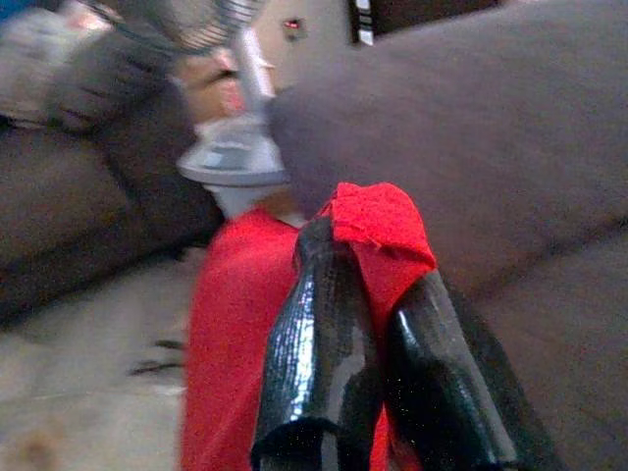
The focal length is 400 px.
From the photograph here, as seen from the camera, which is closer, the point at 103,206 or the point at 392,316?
the point at 392,316

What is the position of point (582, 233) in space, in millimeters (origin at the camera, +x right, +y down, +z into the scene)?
(212, 2, 312)

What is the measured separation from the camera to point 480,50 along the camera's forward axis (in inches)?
13.07

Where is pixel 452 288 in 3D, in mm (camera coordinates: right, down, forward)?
(22, 9, 64)

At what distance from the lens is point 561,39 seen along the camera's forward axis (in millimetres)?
334

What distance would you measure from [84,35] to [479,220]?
3.320 feet

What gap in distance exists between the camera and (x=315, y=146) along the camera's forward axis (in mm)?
317

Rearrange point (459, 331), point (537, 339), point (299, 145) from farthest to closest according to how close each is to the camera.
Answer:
point (299, 145) > point (537, 339) > point (459, 331)

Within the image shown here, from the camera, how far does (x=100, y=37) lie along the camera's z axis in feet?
2.852

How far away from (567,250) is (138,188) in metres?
0.882

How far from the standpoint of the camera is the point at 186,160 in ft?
2.474

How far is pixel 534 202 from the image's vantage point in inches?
11.64

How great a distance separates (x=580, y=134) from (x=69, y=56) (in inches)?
40.15

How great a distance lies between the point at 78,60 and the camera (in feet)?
2.812

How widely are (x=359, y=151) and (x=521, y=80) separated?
0.471ft

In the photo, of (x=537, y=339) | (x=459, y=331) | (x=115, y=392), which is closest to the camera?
(x=459, y=331)

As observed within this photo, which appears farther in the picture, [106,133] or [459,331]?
[106,133]

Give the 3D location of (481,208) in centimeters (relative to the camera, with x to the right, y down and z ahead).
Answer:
(12.1, -1.6, 28.8)

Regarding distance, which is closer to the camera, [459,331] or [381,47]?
[459,331]

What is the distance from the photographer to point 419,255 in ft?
0.216

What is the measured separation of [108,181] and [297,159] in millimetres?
727

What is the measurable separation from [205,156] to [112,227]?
39.0cm

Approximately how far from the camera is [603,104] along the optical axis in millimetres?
309
